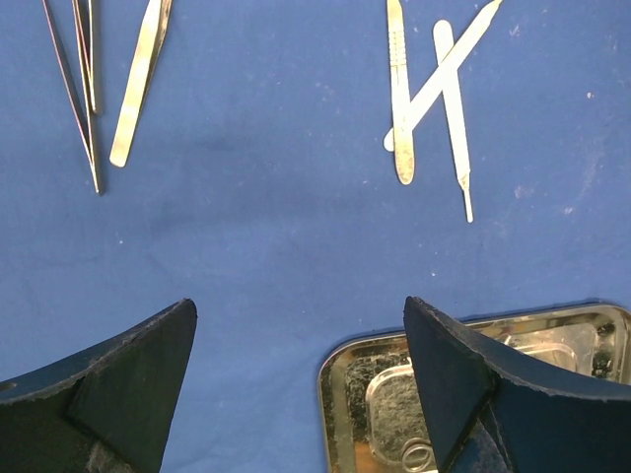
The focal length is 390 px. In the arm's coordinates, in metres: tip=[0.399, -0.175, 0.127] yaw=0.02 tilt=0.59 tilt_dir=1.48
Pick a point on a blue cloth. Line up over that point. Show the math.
Blue cloth: at (259, 206)
Spot straight below the gripper: (294, 235)
Offset right in the picture ~ -0.022 m
Offset up in the picture ~ 0.019 m
Picture right, in the arm's axes = (cos(yaw), sin(yaw)) = (cos(0.02), sin(0.02)) = (1.000, 0.020)
Picture up, in the arm's axes = (-sin(yaw), cos(yaw)) = (-0.020, 1.000)
Move = offset right * picture right + offset up * picture up = -0.022 * (1.000, 0.020) + 0.019 * (-0.020, 1.000) = (-0.022, 0.019) m
New position = tip + move = (0.399, -0.175) + (-0.022, 0.019) = (0.377, -0.156) m
Length of the move = sqrt((-0.022)**2 + 0.019**2) = 0.029 m
Already lined up (within 0.02 m)? 0.029 >= 0.02, so no
